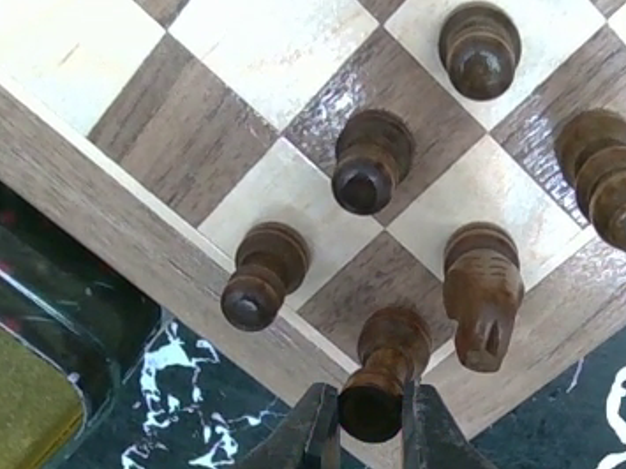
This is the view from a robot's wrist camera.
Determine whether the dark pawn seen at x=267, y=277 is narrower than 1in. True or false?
true
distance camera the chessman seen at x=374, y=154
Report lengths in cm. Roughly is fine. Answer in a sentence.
The camera is separated from the chessman seen at x=374, y=154 by 14cm.
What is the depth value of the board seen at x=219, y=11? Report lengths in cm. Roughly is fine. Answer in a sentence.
The distance from the camera to the board seen at x=219, y=11 is 15cm.
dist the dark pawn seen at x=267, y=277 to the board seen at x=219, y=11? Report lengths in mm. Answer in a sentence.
The vector from the dark pawn seen at x=267, y=277 to the board seen at x=219, y=11 has a length of 52mm.
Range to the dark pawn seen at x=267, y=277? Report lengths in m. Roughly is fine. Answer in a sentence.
Seen from the camera, the dark pawn seen at x=267, y=277 lies at a depth of 0.15m.
